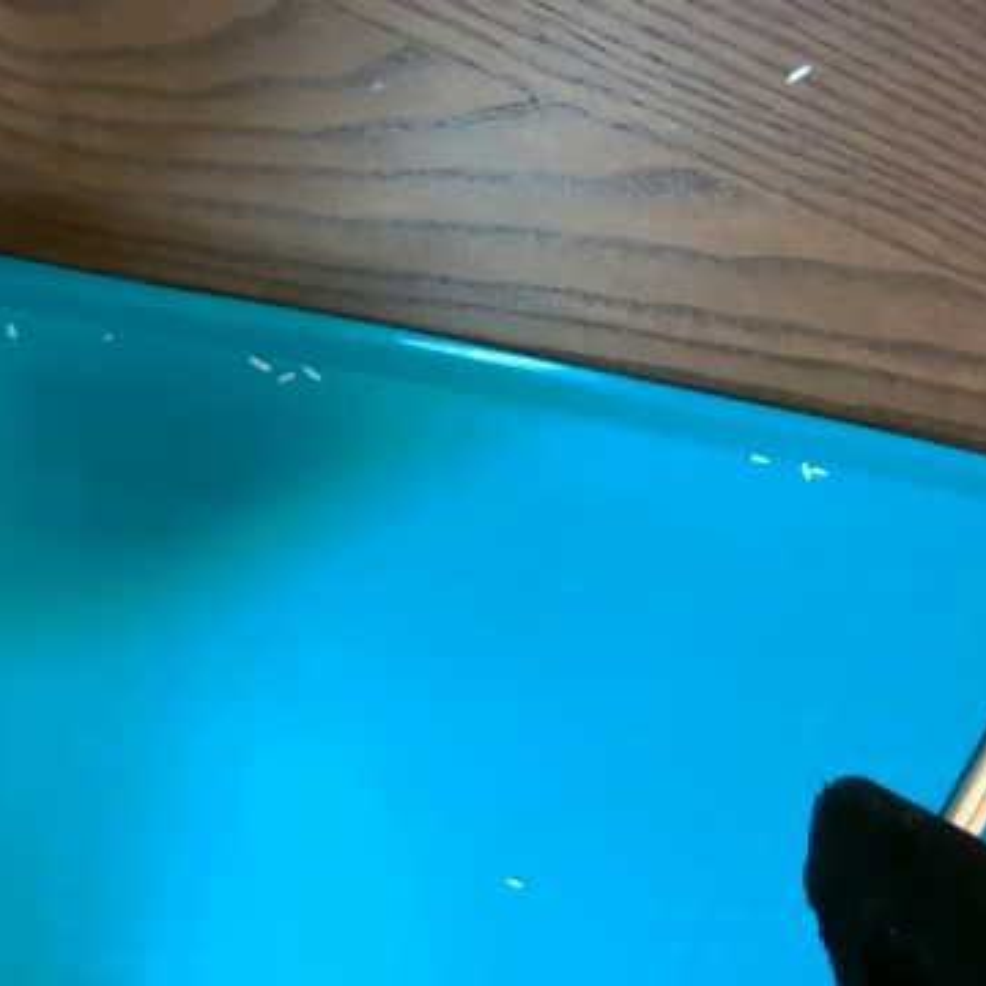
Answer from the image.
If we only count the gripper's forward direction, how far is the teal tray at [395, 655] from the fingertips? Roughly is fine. about 15 cm
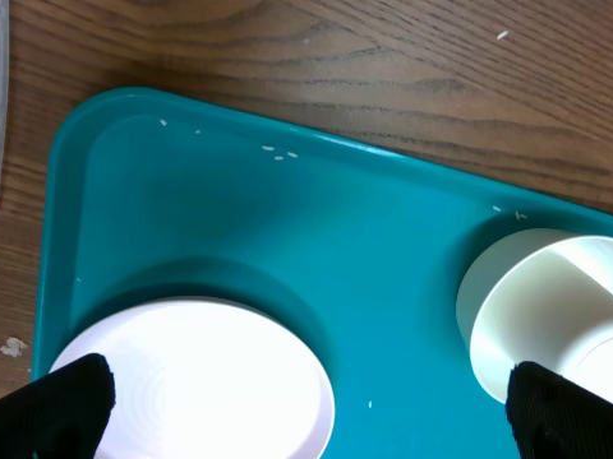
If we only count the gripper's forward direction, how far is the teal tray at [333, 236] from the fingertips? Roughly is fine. about 16 cm
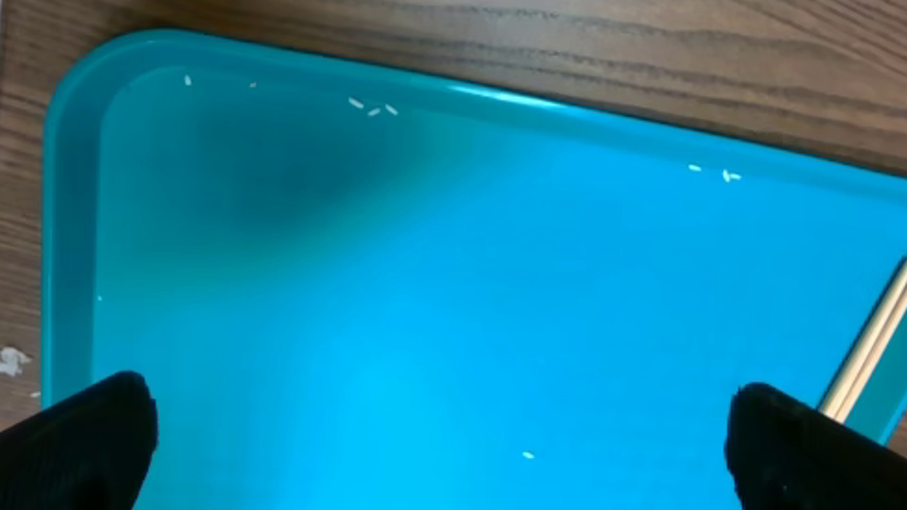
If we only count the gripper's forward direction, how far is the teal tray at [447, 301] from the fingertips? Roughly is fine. about 15 cm
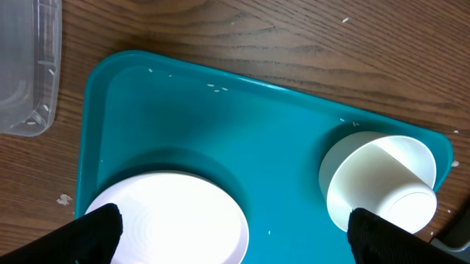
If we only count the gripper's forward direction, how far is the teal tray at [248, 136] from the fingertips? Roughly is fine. about 16 cm
